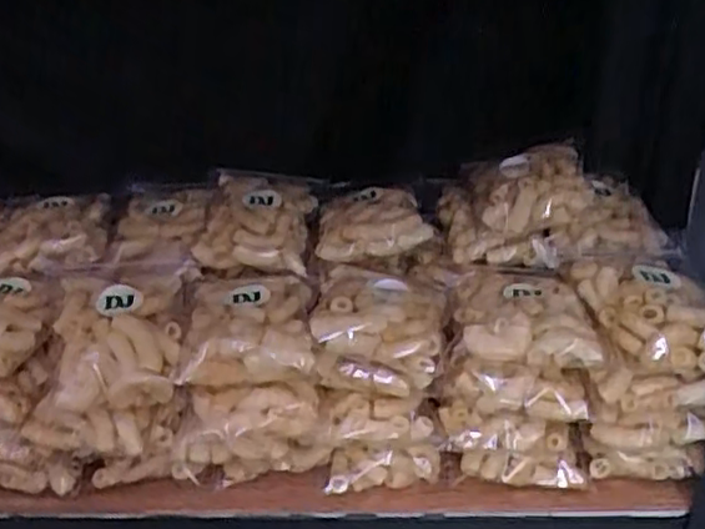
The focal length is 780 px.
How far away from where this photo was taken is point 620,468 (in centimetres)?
52.5

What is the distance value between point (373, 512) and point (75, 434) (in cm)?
20.0

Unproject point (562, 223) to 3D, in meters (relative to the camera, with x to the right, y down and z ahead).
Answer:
(0.146, -0.028, 0.558)

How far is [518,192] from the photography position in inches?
22.52

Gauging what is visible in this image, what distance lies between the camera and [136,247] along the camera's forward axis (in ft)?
1.935

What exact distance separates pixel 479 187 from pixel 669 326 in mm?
202

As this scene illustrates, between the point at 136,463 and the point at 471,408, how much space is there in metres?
0.226

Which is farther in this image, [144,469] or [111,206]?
[111,206]

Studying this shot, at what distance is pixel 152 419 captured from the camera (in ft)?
1.633

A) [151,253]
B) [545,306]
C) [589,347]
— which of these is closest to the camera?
[589,347]

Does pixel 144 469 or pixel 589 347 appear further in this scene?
pixel 144 469

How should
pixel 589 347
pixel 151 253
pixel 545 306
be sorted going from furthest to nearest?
1. pixel 151 253
2. pixel 545 306
3. pixel 589 347

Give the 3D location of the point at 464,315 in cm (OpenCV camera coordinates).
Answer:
(7.0, 3.2, 49.5)

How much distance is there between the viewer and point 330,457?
1.729 ft

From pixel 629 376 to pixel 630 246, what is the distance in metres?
0.131

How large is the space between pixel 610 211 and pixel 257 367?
11.54 inches

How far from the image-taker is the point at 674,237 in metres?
0.567

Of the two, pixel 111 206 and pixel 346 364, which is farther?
pixel 111 206

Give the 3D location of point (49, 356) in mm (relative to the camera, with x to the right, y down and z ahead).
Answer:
(-208, 63, 527)

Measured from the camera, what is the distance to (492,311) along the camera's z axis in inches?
18.86

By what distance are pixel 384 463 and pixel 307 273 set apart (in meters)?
0.142

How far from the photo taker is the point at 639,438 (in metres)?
0.507

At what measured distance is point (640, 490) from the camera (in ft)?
1.732
